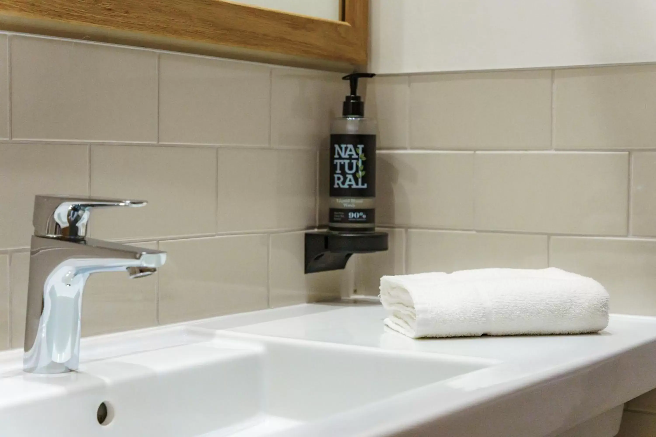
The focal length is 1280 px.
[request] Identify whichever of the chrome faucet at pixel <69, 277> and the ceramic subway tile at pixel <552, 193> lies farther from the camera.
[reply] The ceramic subway tile.
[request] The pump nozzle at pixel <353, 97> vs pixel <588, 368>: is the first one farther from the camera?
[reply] Yes.
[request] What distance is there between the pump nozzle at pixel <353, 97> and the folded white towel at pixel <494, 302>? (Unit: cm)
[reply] 34 cm.
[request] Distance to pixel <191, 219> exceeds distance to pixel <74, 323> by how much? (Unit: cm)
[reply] 22 cm.
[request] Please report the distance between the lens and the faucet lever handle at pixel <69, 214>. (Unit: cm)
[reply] 118 cm.
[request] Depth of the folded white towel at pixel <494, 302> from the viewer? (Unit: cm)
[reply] 137 cm.
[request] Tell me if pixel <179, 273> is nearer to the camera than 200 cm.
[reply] Yes.
